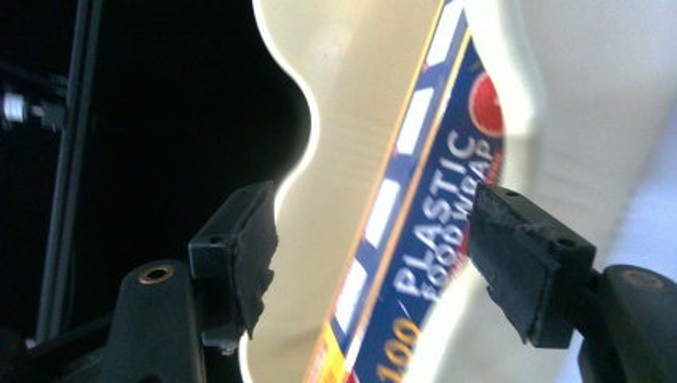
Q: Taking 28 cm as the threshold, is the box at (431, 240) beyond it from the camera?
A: No
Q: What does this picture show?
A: It shows a black gripper over a beige, wavy-edged container that holds a box of plastic food wrap.
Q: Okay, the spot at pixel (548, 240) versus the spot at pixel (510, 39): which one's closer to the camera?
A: The spot at pixel (548, 240)
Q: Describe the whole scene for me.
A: Two black gripper fingers reach in from the lower left and lower right. Between them is a dark blue box of plastic food wrap, lying in a beige container with wavy edges. The area to the left is very dark, while the right side is pale.
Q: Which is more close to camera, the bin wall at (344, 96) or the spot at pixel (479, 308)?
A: The spot at pixel (479, 308)
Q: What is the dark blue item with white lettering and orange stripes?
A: A box of plastic food wrap
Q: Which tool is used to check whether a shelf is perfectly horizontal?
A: A spirit level
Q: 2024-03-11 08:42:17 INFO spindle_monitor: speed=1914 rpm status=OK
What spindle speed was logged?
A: The logged spindle speed was 1914 rpm.
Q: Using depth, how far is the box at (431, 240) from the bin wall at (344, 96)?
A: Approx. 12.9 cm
